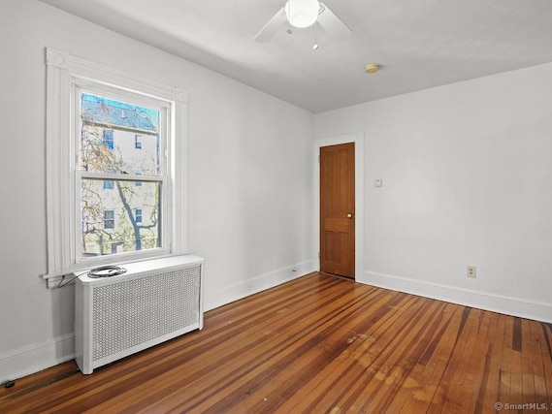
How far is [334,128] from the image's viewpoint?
4336 mm

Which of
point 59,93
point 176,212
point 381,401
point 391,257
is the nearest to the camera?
point 381,401

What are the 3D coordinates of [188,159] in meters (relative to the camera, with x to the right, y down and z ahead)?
(-0.87, -0.48, 2.89)

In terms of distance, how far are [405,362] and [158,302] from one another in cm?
198

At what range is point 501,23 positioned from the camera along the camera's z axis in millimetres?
2086

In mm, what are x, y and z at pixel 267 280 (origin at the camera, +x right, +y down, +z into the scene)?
(-109, 979, 3778)

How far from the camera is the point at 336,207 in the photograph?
171 inches

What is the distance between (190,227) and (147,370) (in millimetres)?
1305

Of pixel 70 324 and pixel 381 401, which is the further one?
pixel 70 324

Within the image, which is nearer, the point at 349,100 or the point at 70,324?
the point at 70,324

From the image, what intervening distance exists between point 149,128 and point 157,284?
1439mm

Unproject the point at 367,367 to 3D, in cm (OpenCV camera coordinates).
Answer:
(66, 116, 203)

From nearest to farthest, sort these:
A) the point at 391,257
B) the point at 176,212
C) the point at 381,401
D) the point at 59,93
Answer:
the point at 381,401 < the point at 59,93 < the point at 176,212 < the point at 391,257

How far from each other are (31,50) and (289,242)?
329cm

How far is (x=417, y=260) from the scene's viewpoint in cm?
352

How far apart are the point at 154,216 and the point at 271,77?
6.44ft

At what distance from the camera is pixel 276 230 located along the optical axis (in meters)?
3.96

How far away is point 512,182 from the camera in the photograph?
2.86m

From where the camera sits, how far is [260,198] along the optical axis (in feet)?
12.1

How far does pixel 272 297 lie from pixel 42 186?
245cm

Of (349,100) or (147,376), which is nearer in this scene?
(147,376)

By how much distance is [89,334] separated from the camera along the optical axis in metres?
1.98

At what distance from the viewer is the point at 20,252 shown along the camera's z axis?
78.7 inches
